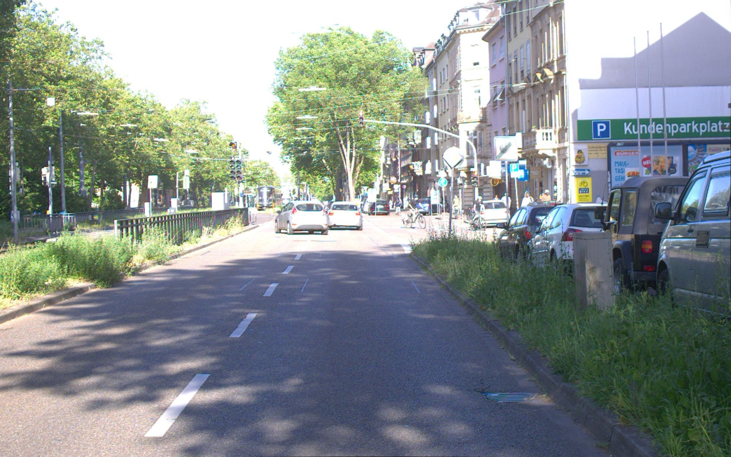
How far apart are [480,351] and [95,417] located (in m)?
5.50

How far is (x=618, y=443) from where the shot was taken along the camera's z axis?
26.7ft

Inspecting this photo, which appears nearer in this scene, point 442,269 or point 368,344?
point 368,344

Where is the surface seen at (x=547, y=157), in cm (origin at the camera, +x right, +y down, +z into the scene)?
(1016, -363, 7194)

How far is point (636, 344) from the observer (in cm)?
1001

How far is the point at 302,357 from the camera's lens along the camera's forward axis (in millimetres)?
12918

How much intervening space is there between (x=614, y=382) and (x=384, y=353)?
431 cm

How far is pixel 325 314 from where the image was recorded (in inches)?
698

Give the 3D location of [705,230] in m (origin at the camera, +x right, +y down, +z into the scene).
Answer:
(3.71, 0.08, 14.14)

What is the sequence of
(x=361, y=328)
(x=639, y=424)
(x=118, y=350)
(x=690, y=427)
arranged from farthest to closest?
(x=361, y=328) → (x=118, y=350) → (x=639, y=424) → (x=690, y=427)

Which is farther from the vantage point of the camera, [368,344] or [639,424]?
[368,344]

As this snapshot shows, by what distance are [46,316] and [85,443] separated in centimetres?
895

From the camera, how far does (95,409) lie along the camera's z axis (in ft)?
31.9

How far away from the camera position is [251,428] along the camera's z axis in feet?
29.4

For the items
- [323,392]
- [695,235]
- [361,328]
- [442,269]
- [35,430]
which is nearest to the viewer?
[35,430]

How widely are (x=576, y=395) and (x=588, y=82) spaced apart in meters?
56.1

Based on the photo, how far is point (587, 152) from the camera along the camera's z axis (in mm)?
64628

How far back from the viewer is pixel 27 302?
17.5 meters

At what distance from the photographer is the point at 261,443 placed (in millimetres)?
8374

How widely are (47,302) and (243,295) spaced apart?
150 inches

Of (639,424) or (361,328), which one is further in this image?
(361,328)

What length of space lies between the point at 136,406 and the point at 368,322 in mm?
7093

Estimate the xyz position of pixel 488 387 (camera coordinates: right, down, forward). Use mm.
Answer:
(1068, 1391, 11145)
